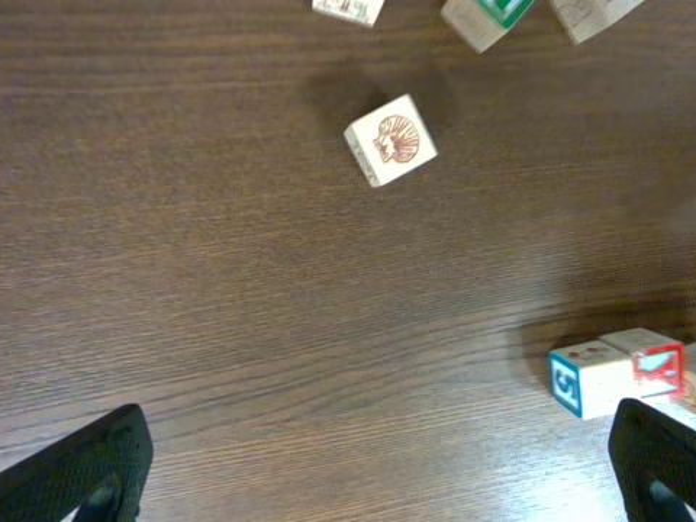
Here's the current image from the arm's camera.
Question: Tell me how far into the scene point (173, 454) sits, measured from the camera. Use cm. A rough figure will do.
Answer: Its depth is about 24cm.

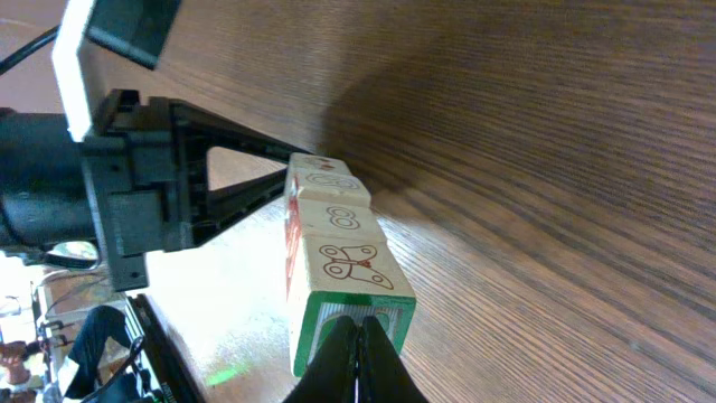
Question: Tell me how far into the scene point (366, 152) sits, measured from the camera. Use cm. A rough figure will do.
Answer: Its depth is about 19cm.

